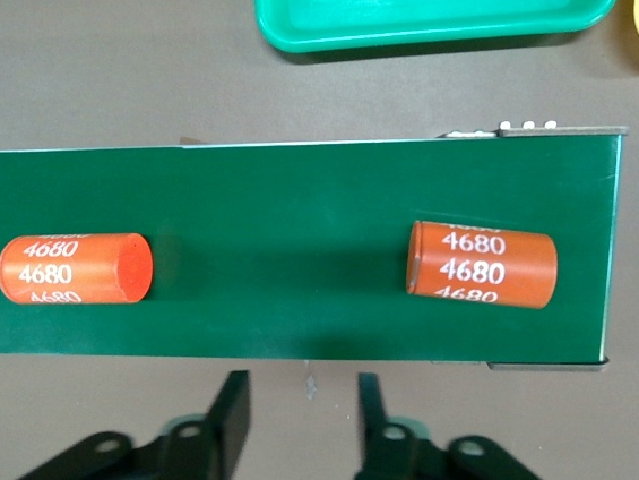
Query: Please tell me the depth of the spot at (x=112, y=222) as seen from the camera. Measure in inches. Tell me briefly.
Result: The spot at (x=112, y=222) lies at roughly 12.1 inches from the camera.
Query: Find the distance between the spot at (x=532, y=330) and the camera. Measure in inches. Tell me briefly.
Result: The camera sees the spot at (x=532, y=330) at a depth of 11.3 inches.
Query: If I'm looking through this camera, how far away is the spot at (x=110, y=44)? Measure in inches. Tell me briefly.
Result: In this image, the depth of the spot at (x=110, y=44) is roughly 14.2 inches.
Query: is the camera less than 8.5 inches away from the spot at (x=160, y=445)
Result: Yes
